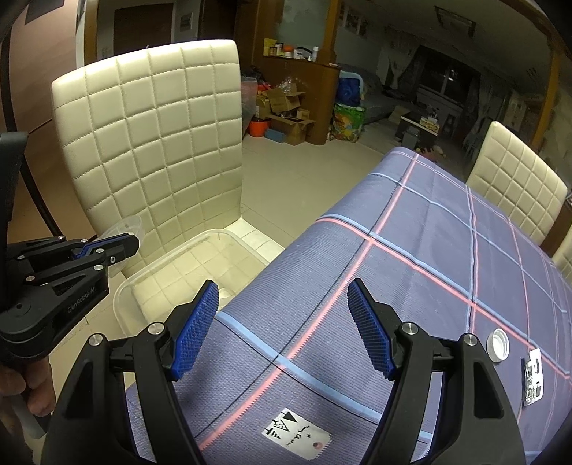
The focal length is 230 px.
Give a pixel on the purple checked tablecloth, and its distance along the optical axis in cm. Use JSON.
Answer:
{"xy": [430, 250], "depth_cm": 24.3}

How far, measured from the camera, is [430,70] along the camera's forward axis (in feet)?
11.749

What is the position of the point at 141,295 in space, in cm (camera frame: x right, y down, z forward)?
(-35.0, 15.5, 45.1)

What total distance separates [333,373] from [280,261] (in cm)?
11.4

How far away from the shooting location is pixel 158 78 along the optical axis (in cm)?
28.5

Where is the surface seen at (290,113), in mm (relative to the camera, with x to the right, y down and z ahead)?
(44, -1165, 2008)

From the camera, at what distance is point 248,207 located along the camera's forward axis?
1419 millimetres

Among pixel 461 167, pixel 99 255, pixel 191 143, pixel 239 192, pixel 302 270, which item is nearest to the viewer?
pixel 99 255

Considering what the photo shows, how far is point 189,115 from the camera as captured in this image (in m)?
0.372

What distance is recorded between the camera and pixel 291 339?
6.19 inches

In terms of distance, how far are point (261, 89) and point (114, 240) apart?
2.299m

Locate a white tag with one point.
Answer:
(296, 433)

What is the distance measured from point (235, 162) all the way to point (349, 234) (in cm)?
37.8

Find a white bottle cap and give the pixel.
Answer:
[498, 344]

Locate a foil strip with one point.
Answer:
[532, 382]

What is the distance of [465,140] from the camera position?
3.567 metres

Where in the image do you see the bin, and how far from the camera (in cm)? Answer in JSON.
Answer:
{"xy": [196, 242], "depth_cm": 40.2}

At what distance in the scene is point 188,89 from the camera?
1.110 feet

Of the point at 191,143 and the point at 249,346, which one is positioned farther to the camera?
the point at 191,143

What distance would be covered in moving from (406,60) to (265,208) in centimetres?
547.2

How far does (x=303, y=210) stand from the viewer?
1.459 m

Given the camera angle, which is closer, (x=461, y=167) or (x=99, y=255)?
(x=99, y=255)
